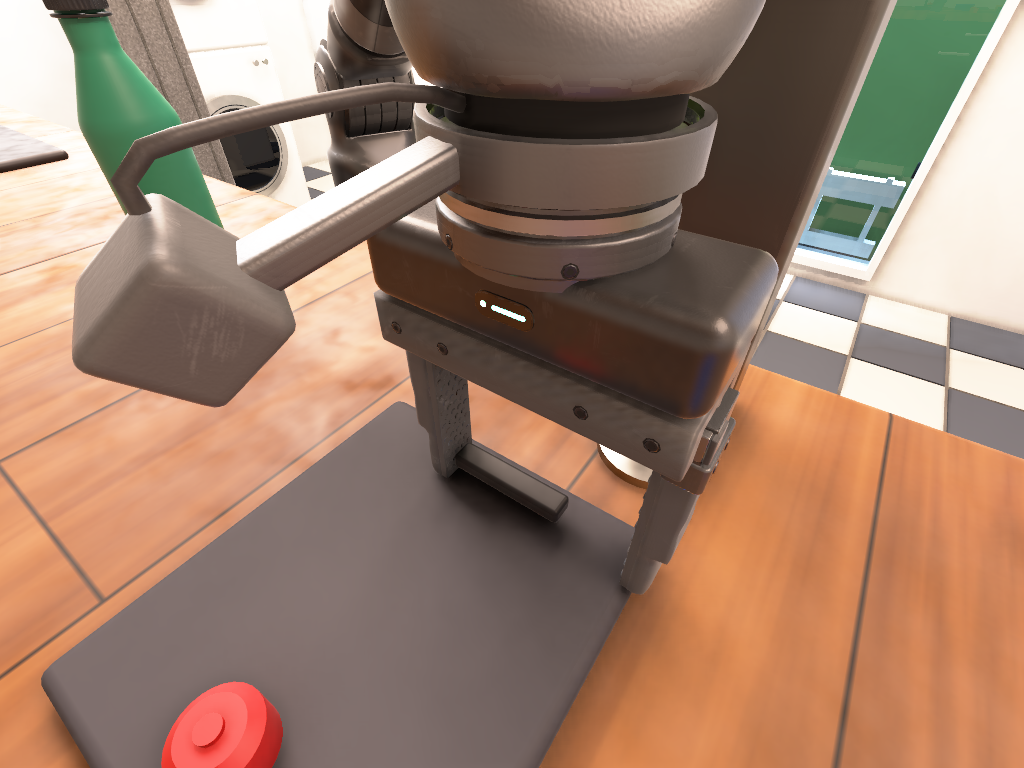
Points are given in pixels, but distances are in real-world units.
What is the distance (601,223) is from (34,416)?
1.181ft

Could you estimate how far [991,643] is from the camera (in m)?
0.191

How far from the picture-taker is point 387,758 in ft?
0.495

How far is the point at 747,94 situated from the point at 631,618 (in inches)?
8.28

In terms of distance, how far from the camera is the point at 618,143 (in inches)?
3.47

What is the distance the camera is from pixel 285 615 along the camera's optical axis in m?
0.184

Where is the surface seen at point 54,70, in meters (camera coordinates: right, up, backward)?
(-2.287, 1.567, -2.414)

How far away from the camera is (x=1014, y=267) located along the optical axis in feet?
6.183

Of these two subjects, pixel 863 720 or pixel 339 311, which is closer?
pixel 863 720

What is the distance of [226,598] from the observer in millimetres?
189

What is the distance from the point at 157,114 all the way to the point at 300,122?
3.850m

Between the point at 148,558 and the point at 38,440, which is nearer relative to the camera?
the point at 148,558

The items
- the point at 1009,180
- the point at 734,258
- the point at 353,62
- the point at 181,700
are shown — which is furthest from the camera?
the point at 1009,180

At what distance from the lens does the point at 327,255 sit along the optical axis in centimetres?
8.9

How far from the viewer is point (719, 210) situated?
21.1cm

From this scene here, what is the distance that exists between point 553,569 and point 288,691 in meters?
0.103

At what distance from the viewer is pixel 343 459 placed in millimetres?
243

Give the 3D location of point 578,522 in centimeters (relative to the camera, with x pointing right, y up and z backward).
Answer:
(3.0, -6.2, -21.5)

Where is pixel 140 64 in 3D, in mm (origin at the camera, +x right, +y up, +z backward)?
(-1400, 1204, -1821)

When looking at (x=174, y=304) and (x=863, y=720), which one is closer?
(x=174, y=304)

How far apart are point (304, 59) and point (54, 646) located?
4166 millimetres

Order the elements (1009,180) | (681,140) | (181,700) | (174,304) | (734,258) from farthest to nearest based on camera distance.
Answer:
(1009,180) > (181,700) > (734,258) > (681,140) > (174,304)

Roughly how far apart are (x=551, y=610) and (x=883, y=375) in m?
2.087
